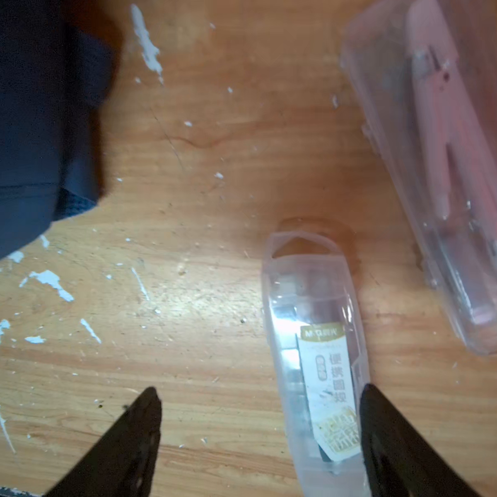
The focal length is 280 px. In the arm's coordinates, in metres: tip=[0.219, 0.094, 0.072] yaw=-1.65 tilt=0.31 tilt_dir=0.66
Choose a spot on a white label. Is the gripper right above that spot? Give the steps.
White label: pixel (320, 357)
Where the gripper would land: (275, 331)
Gap right in the picture ≈ 0.021 m
Gap up in the picture ≈ -0.010 m
Picture right, in the arm's axes = (cos(yaw), sin(yaw)) = (cos(-1.65), sin(-1.65)) = (-0.079, -0.997)
Picture up, in the arm's axes = (-sin(yaw), cos(yaw)) = (0.997, -0.079)
Move = gap right × picture right + gap up × picture up = 0.021 × (-0.079, -0.997) + (-0.010) × (0.997, -0.079) = (-0.012, -0.020) m
New position = tip + move = (0.219, 0.094) + (-0.012, -0.020) = (0.207, 0.074) m
Distance to move = √((-0.012)² + (-0.020)²) = 0.023 m
Lined up (within 0.02 m)? 0.023 ≥ 0.02, so no
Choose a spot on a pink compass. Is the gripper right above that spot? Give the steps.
Pink compass: pixel (479, 172)
Where the gripper would land: (275, 331)
Gap right in the picture ≈ 0.079 m
Gap up in the picture ≈ 0.069 m
Picture right, in the arm's axes = (cos(yaw), sin(yaw)) = (cos(-1.65), sin(-1.65)) = (-0.079, -0.997)
Picture up, in the arm's axes = (-sin(yaw), cos(yaw)) = (0.997, -0.079)
Move = gap right × picture right + gap up × picture up = 0.079 × (-0.079, -0.997) + 0.069 × (0.997, -0.079) = (0.063, -0.084) m
New position = tip + move = (0.219, 0.094) + (0.063, -0.084) = (0.282, 0.010) m
Distance to move = √(0.063² + (-0.084)²) = 0.105 m
Lined up (within 0.02 m)? 0.105 ≥ 0.02, so no
